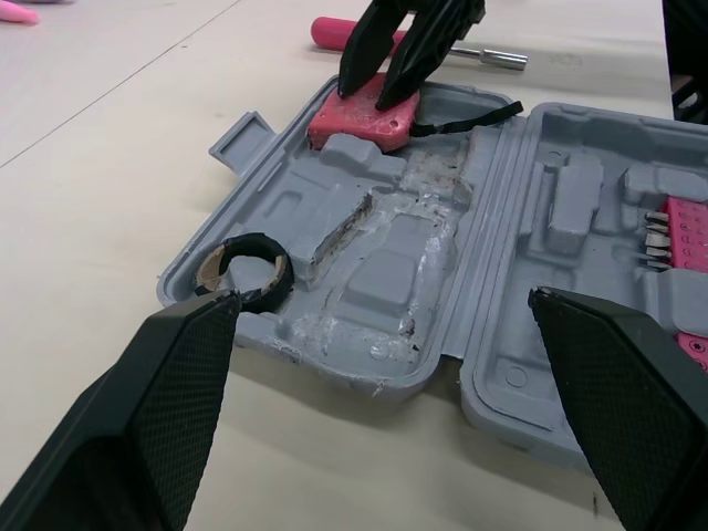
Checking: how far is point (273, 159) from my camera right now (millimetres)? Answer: 235mm.
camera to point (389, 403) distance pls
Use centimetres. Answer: 16.3cm.
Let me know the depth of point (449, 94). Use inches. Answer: 10.5in.
